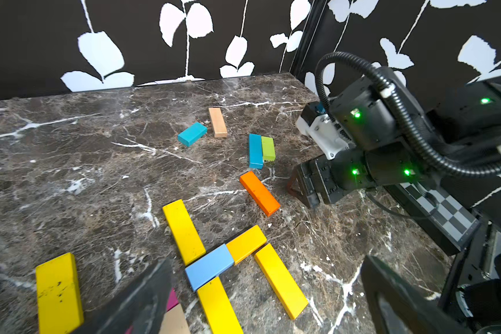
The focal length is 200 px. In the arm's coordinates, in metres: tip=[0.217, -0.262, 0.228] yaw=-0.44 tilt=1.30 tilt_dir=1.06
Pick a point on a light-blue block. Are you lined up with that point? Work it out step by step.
Light-blue block: pixel (217, 262)
Spot straight below the gripper: (218, 332)
Gap right in the picture ≈ -0.014 m
Gap up in the picture ≈ 0.068 m
Picture right, in the arm's axes = (cos(yaw), sin(yaw)) = (cos(-0.44), sin(-0.44)) = (0.905, -0.426)
Picture up, in the arm's axes = (-sin(yaw), cos(yaw)) = (0.426, 0.905)
Move = gap right × picture right + gap up × picture up = -0.014 × (0.905, -0.426) + 0.068 × (0.426, 0.905) = (0.016, 0.068) m
New position = tip + move = (0.217, -0.262) + (0.016, 0.068) = (0.233, -0.194) m
Length of the move = √(0.016² + 0.068²) = 0.070 m
Lined up (within 0.02 m)? 0.070 ≥ 0.02, so no
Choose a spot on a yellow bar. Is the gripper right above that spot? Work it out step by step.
Yellow bar: pixel (58, 300)
Spot straight below the gripper: (218, 332)
Gap right in the picture ≈ -0.174 m
Gap up in the picture ≈ 0.018 m
Picture right, in the arm's axes = (cos(yaw), sin(yaw)) = (cos(-0.44), sin(-0.44)) = (0.905, -0.426)
Picture up, in the arm's axes = (-sin(yaw), cos(yaw)) = (0.426, 0.905)
Move = gap right × picture right + gap up × picture up = -0.174 × (0.905, -0.426) + 0.018 × (0.426, 0.905) = (-0.150, 0.090) m
New position = tip + move = (0.217, -0.262) + (-0.150, 0.090) = (0.067, -0.172) m
Length of the move = √((-0.150)² + 0.090²) = 0.175 m
Lined up (within 0.02 m)? 0.175 ≥ 0.02, so no
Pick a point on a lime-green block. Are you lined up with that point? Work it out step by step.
Lime-green block: pixel (267, 144)
Spot straight below the gripper: (218, 332)
Gap right in the picture ≈ 0.061 m
Gap up in the picture ≈ 0.324 m
Picture right, in the arm's axes = (cos(yaw), sin(yaw)) = (cos(-0.44), sin(-0.44)) = (0.905, -0.426)
Picture up, in the arm's axes = (-sin(yaw), cos(yaw)) = (0.426, 0.905)
Move = gap right × picture right + gap up × picture up = 0.061 × (0.905, -0.426) + 0.324 × (0.426, 0.905) = (0.193, 0.267) m
New position = tip + move = (0.217, -0.262) + (0.193, 0.267) = (0.410, 0.005) m
Length of the move = √(0.193² + 0.267²) = 0.329 m
Lined up (within 0.02 m)? 0.329 ≥ 0.02, so no
